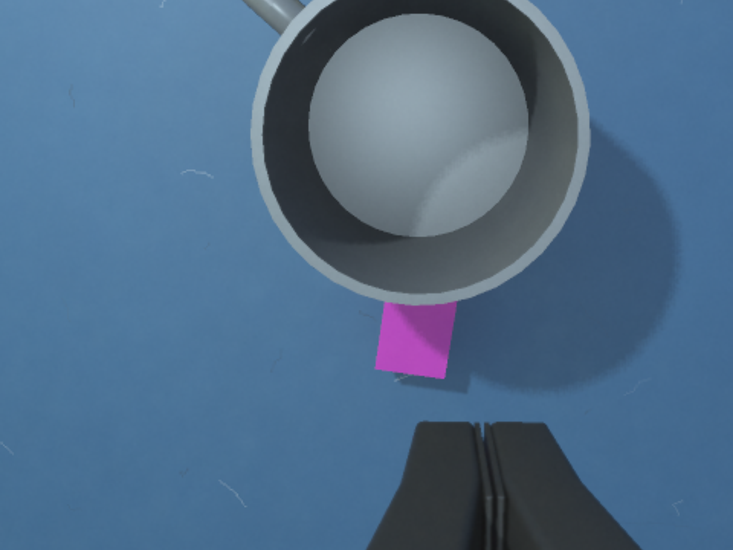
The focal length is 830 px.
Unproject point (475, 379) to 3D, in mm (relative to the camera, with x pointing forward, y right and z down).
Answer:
(324, 43, 41)

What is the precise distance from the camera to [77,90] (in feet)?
1.016

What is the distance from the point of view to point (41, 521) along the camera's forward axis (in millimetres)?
346

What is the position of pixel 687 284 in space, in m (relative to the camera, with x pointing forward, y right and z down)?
(0.311, 0.122, 0.004)

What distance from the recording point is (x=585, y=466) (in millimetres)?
329

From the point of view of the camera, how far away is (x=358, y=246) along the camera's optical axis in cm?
26.1

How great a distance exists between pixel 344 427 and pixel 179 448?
0.067m

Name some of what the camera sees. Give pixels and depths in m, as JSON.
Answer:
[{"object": "mug", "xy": [413, 127], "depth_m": 0.301}, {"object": "block", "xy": [416, 338], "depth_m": 0.298}]

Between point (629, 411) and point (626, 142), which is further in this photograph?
point (629, 411)

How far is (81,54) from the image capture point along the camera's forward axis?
12.08 inches

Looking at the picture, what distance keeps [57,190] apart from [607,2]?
0.213m

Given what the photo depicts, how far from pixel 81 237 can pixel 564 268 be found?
0.602 ft

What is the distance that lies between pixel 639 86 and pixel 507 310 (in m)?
0.095

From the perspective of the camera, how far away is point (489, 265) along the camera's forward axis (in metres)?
0.229

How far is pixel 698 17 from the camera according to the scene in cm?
29.2

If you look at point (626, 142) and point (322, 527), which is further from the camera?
point (322, 527)

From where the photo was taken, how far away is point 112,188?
1.038 feet
